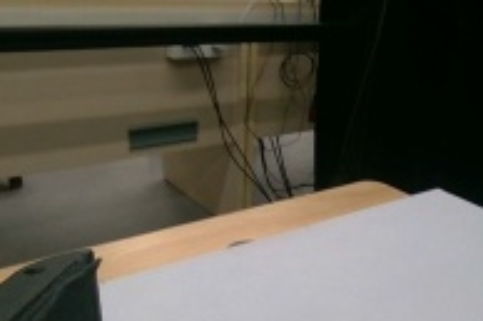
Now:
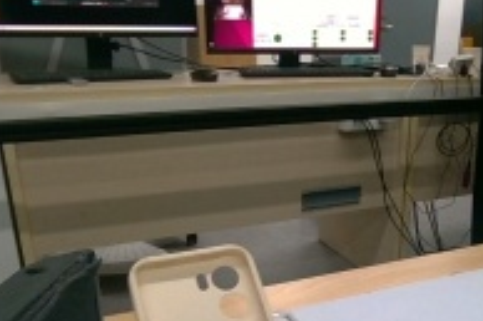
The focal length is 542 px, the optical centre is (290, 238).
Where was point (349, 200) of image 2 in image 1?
[185, 137]
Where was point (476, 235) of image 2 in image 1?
[319, 177]
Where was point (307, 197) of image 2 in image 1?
[135, 135]
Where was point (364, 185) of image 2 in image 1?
[201, 120]
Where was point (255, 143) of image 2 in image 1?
[63, 71]
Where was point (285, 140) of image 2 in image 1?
[101, 68]
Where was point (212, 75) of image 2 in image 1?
out of view
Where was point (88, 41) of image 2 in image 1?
out of view
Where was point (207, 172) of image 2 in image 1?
[5, 106]
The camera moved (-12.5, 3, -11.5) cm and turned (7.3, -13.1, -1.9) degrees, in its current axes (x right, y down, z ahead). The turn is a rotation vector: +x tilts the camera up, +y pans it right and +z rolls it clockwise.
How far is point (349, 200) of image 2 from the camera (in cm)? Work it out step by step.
Same point in image 1: (185, 137)
Lens distortion: small
Corrected for the turn = (185, 137) rotated by (-7.3, 13.1, 1.9) degrees = (313, 207)
Disparity in x = 313 − 349 = -36 px
Pixels from centre = 313 − 290 = 23 px
Depth = (focal length × move right − pixels from centre × move ahead) ÷ disparity = (542 × (-12.5) − 23 × (-11.5)) ÷ (-36) = (-6775 − (-264.5)) ÷ (-36) = -6510.5 ÷ (-36) = 180.8 cm
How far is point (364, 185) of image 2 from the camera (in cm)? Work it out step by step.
Same point in image 1: (201, 120)
Lens distortion: small
Corrected for the turn = (201, 120) rotated by (-7.3, 13.1, 1.9) degrees = (329, 191)
Disparity in x = 329 − 364 = -35 px
Pixels from centre = 329 − 290 = 39 px
Depth = (focal length × move right − pixels from centre × move ahead) ÷ disparity = (542 × (-12.5) − 39 × (-11.5)) ÷ (-35) = (-6775 − (-448.5)) ÷ (-35) = -6326.5 ÷ (-35) = 180.8 cm
